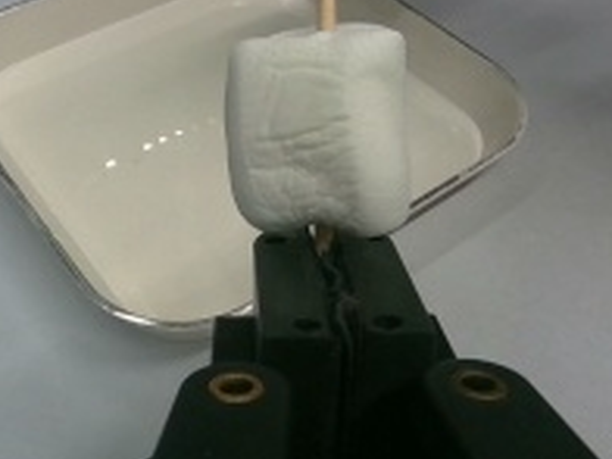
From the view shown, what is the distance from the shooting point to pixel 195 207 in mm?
206

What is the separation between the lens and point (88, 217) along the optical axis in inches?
7.88

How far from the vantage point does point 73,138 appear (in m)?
0.220

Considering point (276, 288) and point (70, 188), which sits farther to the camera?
point (70, 188)

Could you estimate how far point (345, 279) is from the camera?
3.53 inches

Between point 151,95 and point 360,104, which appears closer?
point 360,104

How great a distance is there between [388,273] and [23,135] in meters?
0.170

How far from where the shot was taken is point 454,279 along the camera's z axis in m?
0.198

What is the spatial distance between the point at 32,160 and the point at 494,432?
0.186 meters

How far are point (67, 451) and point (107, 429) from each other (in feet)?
0.035

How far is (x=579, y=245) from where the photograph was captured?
8.23 inches

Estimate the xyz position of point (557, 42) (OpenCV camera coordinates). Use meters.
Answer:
(0.096, -0.072, 0.272)

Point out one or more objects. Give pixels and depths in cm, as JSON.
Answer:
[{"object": "white marshmallow", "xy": [316, 129], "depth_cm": 9.2}]

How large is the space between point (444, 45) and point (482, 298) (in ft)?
0.309

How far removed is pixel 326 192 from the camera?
3.71 inches

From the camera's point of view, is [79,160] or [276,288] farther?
[79,160]

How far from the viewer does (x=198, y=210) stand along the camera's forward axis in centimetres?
20.5

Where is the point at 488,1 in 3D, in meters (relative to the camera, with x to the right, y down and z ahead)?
(0.074, -0.093, 0.287)
